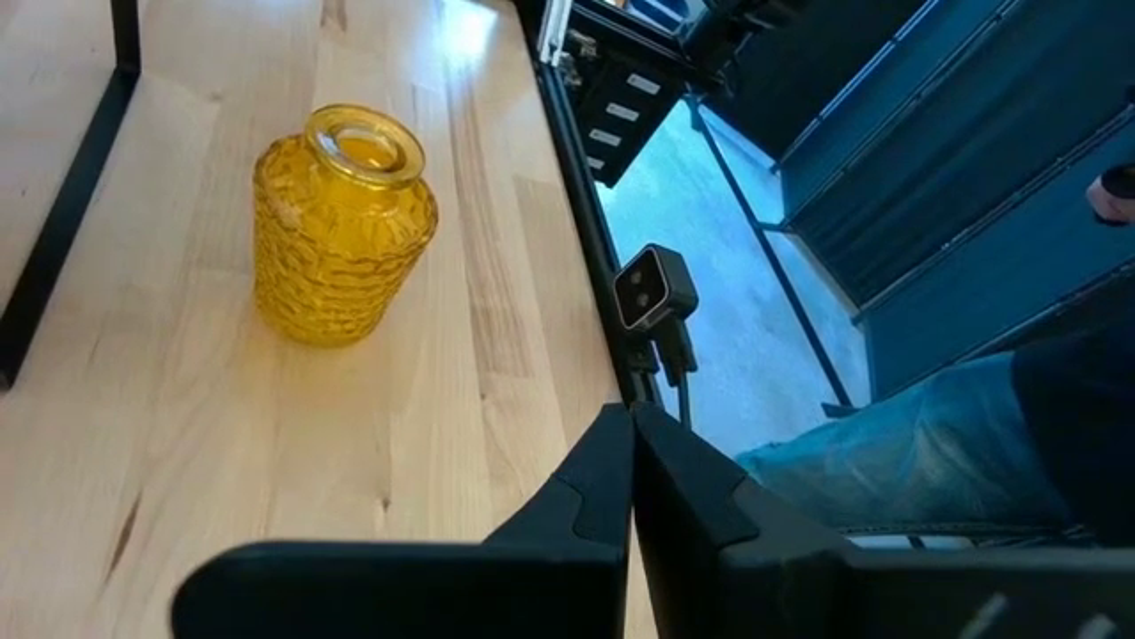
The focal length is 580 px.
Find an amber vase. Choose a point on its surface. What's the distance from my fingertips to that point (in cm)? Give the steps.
Where the fingertips would meet: at (625, 426), depth ≈ 11.0 cm
Amber vase: at (344, 197), depth ≈ 22.2 cm
Forward = object depth − fingertip depth = 22.2 − 11.0 = 11.2 cm
Right of the fingertips ≈ -9.8 cm
Down from the fingertips ≈ -6.9 cm
Distance = √(forward² + right² + down²) = √(11.2² + (-9.8)² + (-6.9)²) = 16.4 cm
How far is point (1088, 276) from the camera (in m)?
1.704
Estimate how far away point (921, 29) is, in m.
2.421
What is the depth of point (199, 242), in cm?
27.3
